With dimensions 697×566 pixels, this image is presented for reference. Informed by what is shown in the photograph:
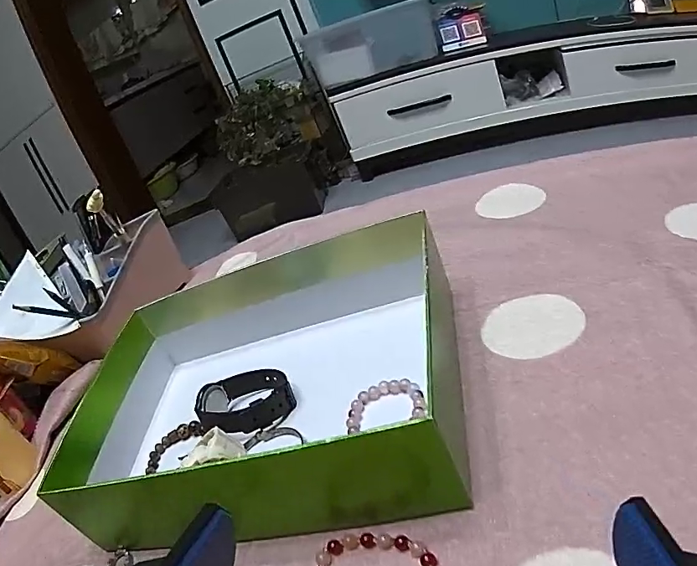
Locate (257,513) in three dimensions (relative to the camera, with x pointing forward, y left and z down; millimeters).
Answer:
(255, 52, 121)

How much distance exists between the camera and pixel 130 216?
271.7 cm

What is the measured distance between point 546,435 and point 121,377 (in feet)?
1.11

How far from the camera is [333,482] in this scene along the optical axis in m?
0.23

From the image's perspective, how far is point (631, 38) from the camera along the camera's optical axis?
4.817ft

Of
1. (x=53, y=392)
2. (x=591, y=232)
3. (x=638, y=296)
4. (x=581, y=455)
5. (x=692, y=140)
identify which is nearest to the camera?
(x=581, y=455)

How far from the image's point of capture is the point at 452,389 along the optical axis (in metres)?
0.27

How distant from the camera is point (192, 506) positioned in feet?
0.85

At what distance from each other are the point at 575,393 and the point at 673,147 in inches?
14.48

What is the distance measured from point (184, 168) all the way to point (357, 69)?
209.4cm

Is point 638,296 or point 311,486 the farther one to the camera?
point 638,296

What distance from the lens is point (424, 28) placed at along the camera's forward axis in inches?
65.10

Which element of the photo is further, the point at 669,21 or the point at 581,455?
the point at 669,21

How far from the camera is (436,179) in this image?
176.2 cm

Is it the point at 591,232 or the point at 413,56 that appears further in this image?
the point at 413,56

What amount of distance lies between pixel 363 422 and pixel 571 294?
17.4cm

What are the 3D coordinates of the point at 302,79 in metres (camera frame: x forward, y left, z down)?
(2.054, 0.212, -0.860)

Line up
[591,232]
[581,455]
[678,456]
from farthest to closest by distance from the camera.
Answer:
[591,232] > [581,455] > [678,456]

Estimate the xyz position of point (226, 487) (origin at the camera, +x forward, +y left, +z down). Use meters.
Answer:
(0.244, 0.065, 0.101)

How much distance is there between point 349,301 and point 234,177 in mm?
1704

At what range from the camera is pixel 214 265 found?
0.65 meters

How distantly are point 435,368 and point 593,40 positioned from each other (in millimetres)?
1744

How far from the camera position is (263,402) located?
13.51 inches
